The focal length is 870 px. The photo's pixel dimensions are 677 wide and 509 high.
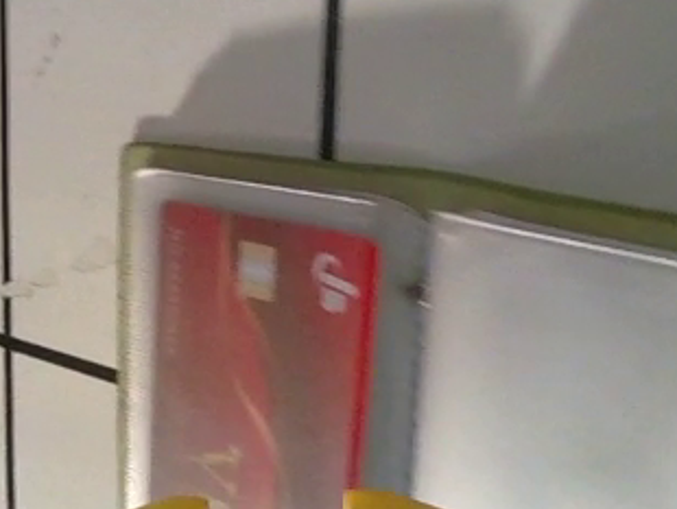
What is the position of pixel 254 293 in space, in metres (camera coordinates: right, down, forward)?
(-0.017, 0.008, 0.169)

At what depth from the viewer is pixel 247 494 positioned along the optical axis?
0.582 feet

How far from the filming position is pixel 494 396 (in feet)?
0.53

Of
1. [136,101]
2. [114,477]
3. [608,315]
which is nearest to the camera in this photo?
[608,315]

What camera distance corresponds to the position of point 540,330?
0.509 ft

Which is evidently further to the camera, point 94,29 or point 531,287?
point 94,29

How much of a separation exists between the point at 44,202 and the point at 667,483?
155 mm

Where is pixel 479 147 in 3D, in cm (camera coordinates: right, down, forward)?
(2.5, -1.9, 15.6)

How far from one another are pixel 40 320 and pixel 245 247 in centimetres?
8.5

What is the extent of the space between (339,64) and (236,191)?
1.26 inches

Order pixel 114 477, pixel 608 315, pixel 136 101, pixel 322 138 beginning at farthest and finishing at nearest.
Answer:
pixel 114 477 → pixel 136 101 → pixel 322 138 → pixel 608 315

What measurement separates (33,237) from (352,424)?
0.353ft

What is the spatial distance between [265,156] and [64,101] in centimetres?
6.3

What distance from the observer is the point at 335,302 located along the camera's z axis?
159 millimetres

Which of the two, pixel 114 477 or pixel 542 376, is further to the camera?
pixel 114 477

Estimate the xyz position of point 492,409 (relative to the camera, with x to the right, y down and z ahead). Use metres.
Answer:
(0.028, 0.028, 0.162)

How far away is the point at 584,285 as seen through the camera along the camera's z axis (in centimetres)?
15.0

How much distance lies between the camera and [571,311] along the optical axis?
15.2cm

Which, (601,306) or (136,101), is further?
(136,101)

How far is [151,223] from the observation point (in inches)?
7.33

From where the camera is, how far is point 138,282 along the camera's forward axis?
19.1 centimetres

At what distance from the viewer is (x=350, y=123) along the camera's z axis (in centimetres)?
16.8
